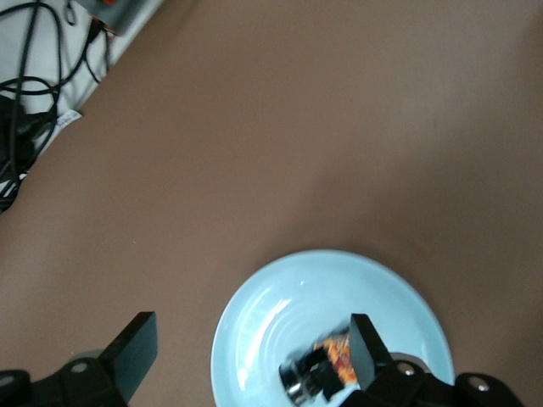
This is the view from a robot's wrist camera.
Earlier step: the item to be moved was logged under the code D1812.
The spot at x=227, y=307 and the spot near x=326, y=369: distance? 9.3 cm.
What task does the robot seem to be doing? Moving an object over a plate
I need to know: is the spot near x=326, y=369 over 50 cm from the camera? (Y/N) N.
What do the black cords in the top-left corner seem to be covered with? They seem to be covered with black rubber or plastic.
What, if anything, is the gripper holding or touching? The right finger appears to be touching a small object with a shiny dark end and an orange patterned part.
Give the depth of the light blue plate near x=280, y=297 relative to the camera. 27.9 cm.
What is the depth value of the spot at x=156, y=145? 32.7 cm.
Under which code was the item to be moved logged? The item was logged under the code D1812.
